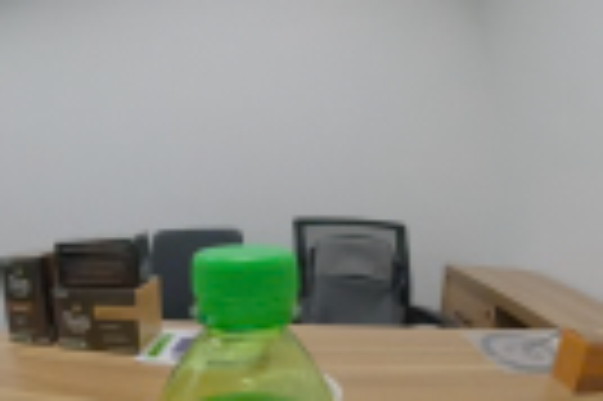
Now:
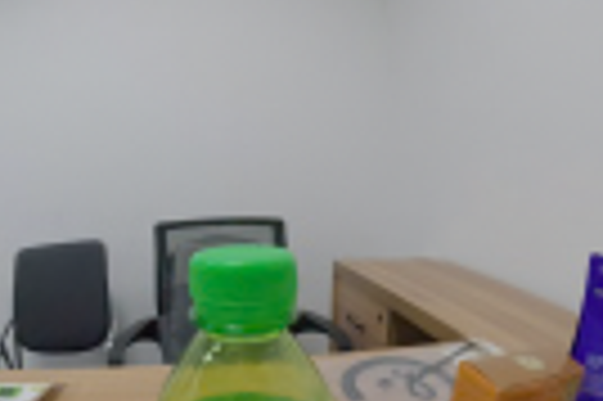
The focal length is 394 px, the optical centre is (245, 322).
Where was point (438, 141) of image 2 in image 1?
[534, 164]
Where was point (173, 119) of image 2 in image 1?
[304, 125]
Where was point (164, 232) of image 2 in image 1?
[302, 226]
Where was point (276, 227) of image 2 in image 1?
[399, 231]
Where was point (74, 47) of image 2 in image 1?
[208, 49]
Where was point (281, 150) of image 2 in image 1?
[399, 161]
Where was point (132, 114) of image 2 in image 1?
[267, 118]
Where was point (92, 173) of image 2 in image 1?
[228, 168]
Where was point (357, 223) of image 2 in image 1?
[463, 232]
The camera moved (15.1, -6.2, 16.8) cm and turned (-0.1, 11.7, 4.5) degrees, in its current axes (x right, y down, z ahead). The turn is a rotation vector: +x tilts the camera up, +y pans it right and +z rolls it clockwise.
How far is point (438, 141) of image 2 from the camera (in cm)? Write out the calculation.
Match in image 1: (534, 164)
Lens distortion: too large to triangulate
Estimated depth ≈ 121.7 cm
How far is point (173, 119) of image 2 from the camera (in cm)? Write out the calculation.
Match in image 1: (304, 125)
Lens distortion: too large to triangulate
Estimated depth ≈ 134.6 cm
